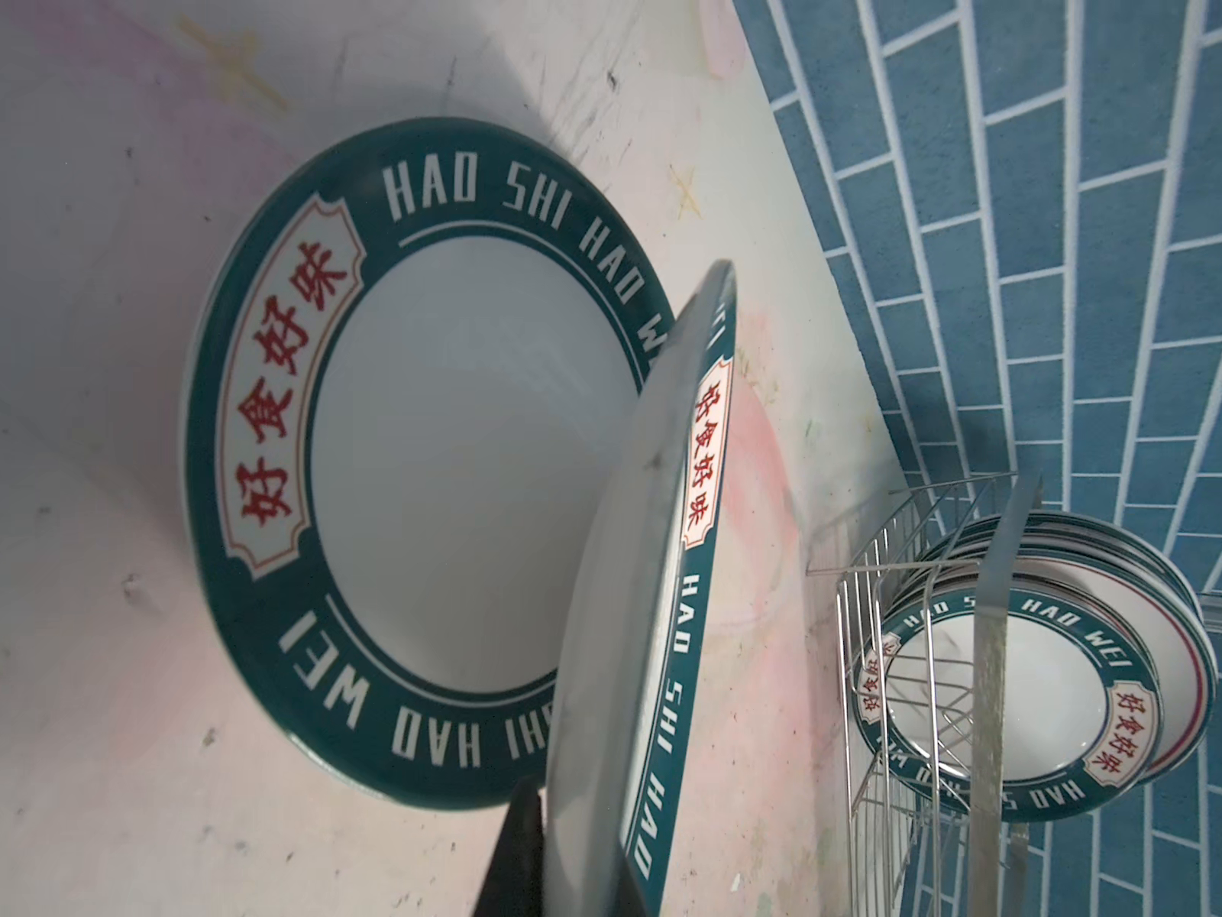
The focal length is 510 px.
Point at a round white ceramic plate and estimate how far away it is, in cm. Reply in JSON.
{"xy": [438, 319], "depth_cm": 14.2}
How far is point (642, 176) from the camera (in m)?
0.226
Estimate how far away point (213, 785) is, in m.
0.121
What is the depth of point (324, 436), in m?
0.123
